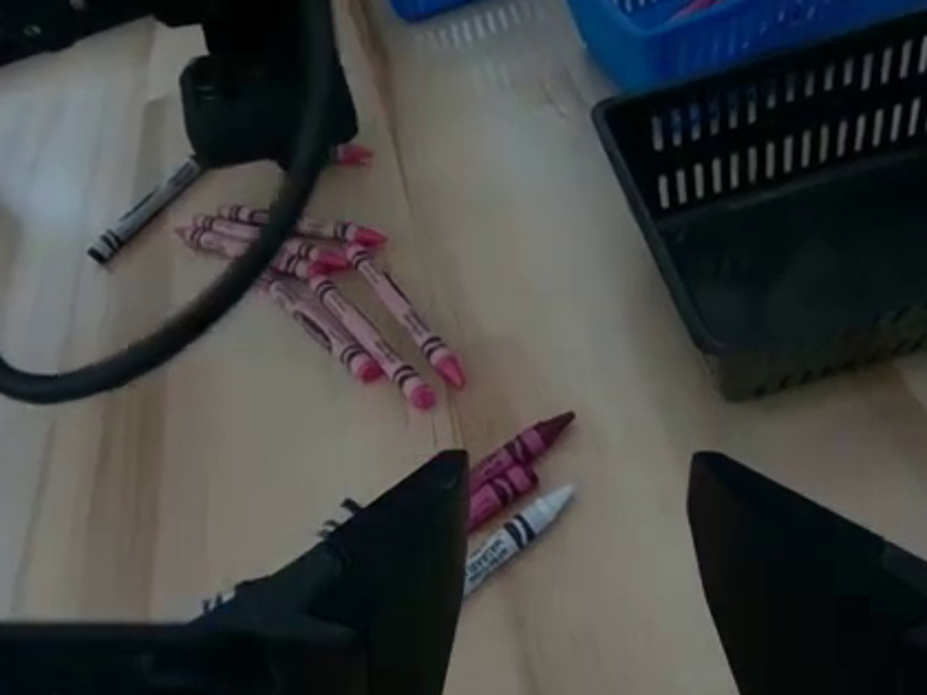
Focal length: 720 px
Suppose the gripper grabbed at its current spot and missed the pink crayon @ (400,371); from the camera's view, was the miss to the left or right of the pink crayon @ (400,371)?
Options: left | right
Answer: right
If this photo were rotated 180 degrees, which side of the silvery-grey crayon @ (115,237) would the pink crayon @ (400,371) be on: right or left?
Options: left | right
Answer: left
Treating the picture as a map oriented with north at the top, which is further south: the silvery-grey crayon @ (115,237) or the pink crayon @ (400,371)?
Options: the pink crayon | the silvery-grey crayon
Answer: the pink crayon
Rotating the picture 90 degrees counterclockwise, which would sit farther left, the silvery-grey crayon @ (115,237) or the pink crayon @ (400,371)?
Options: the silvery-grey crayon | the pink crayon
Answer: the silvery-grey crayon
After spinning the image half a turn, is the silvery-grey crayon @ (115,237) on the left-hand side?
Options: no | yes
Answer: no
